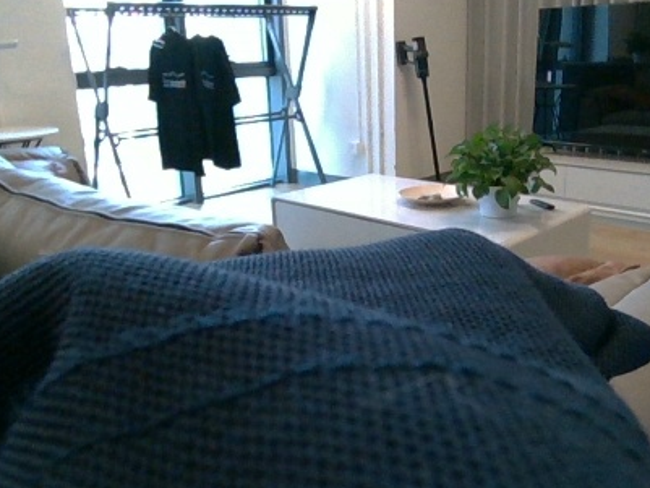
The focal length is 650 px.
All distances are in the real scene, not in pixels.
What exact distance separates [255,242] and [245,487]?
0.601 m

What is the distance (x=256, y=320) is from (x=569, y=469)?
0.037 m

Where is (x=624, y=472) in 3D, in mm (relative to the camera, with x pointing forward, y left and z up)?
(66, -32, -24)

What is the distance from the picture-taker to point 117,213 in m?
0.825

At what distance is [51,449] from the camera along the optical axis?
0.242 feet

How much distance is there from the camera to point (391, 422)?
0.214 feet

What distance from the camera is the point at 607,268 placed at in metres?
1.170

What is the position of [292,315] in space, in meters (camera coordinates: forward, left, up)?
(0.075, 0.004, -0.008)

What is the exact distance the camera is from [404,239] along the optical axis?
93 millimetres

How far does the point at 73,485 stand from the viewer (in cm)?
7.1

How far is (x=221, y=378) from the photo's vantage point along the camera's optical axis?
0.235 feet

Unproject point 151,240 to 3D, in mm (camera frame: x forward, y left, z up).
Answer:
(754, 199, 4)

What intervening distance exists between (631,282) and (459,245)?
1047 millimetres

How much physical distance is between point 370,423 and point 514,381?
0.019m

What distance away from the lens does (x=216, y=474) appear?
66mm

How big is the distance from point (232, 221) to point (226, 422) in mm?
666

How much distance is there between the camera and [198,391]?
0.072 meters
